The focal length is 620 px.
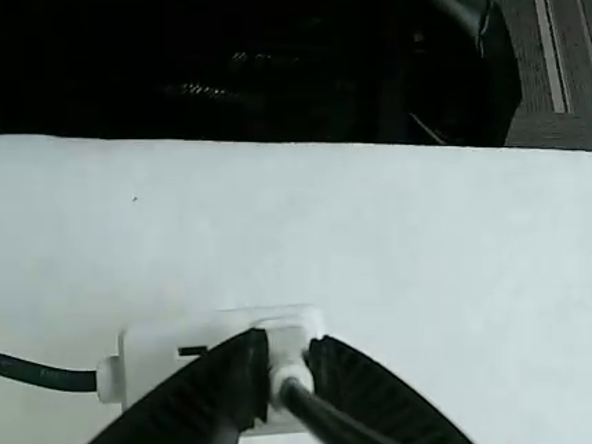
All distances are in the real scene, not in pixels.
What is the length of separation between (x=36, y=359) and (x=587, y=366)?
235 millimetres

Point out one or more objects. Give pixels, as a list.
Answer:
- white plastic plug [164, 349]

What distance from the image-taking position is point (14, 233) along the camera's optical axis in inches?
12.21

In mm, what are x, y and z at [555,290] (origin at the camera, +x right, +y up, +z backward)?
(115, -30, -271)

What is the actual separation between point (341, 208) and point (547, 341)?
0.363 feet

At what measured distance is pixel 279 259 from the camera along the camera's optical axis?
0.29 m

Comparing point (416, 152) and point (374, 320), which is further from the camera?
point (416, 152)

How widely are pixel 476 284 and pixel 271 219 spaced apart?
10.1 centimetres

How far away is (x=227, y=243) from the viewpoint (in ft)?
0.97

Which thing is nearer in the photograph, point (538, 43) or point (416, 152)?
point (416, 152)

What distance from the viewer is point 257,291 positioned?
28.1cm

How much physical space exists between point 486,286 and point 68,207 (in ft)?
0.67

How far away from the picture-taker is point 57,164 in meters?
0.33

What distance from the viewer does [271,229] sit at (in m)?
0.30

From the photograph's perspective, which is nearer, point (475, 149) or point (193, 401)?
point (193, 401)

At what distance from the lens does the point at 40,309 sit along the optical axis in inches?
11.27

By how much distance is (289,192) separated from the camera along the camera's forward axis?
309 millimetres

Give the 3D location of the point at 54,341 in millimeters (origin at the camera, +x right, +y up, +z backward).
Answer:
(-106, -53, -277)
